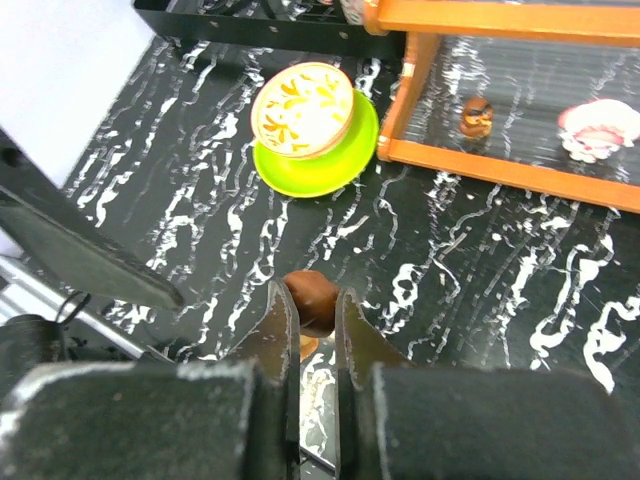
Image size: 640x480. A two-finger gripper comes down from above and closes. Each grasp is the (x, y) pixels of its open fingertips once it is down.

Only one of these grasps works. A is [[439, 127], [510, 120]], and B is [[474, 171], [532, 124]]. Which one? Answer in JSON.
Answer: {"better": "A", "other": "misses"}

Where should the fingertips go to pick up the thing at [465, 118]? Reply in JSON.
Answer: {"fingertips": [[448, 129], [502, 127]]}

